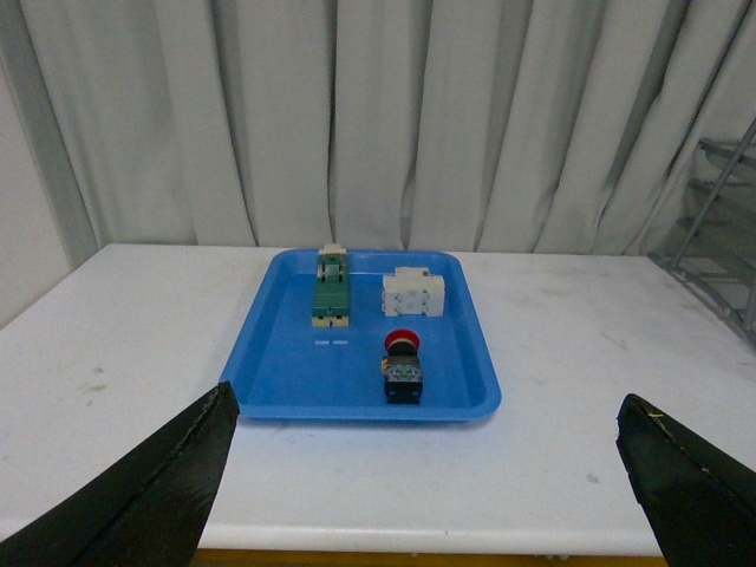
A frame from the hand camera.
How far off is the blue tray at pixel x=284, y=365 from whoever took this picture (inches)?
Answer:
approx. 20.1 in
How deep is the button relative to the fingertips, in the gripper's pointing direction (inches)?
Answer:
approx. 11.3 in
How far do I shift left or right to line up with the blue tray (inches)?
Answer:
4.3 in to the left
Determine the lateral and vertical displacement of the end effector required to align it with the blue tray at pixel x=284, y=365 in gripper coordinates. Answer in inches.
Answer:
4.3 in to the left / 10.1 in down
